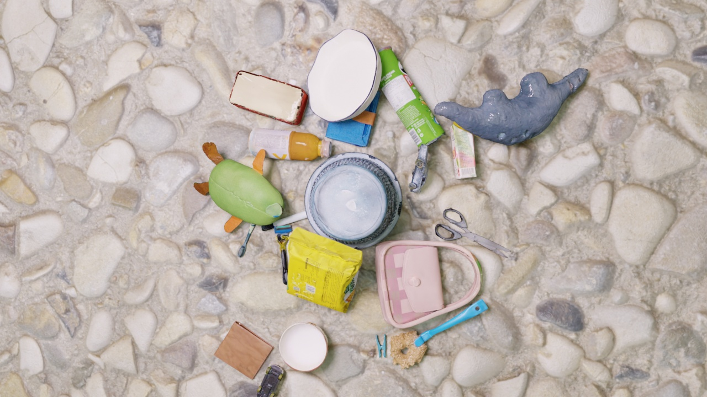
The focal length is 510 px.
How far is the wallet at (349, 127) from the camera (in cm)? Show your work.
Edge pixels: (378, 91), (363, 146)
Real size across the view ≈ 13.1 cm
Apparent size = sqrt((378 - 363)^2 + (146 - 91)^2) = 57 px
Depth = focal length * real size / apparent size = 510 * 13.1 / 57 = 117.2 cm
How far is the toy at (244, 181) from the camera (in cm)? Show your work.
Edge pixels: (193, 187), (275, 187)
Real size across the view ≈ 18.8 cm
Apparent size = 275 - 193 = 82 px
Depth = focal length * real size / apparent size = 510 * 18.8 / 82 = 116.9 cm
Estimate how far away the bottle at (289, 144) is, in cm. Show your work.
Edge pixels: (248, 142), (331, 149)
Real size across the view ≈ 19.2 cm
Apparent size = sqrt((331 - 248)^2 + (149 - 142)^2) = 83 px
Depth = focal length * real size / apparent size = 510 * 19.2 / 83 = 118.0 cm
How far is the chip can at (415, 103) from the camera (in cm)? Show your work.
Edge pixels: (379, 51), (436, 140)
Real size across the view ≈ 23.5 cm
Apparent size = sqrt((436 - 379)^2 + (140 - 51)^2) = 106 px
Depth = focal length * real size / apparent size = 510 * 23.5 / 106 = 113.1 cm
